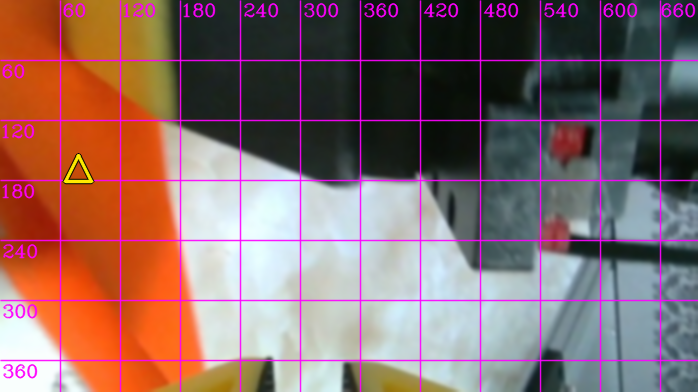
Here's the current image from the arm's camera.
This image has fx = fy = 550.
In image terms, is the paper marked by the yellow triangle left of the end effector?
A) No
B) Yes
B) Yes
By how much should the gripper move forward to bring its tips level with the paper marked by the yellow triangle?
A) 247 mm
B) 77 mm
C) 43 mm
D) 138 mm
C) 43 mm
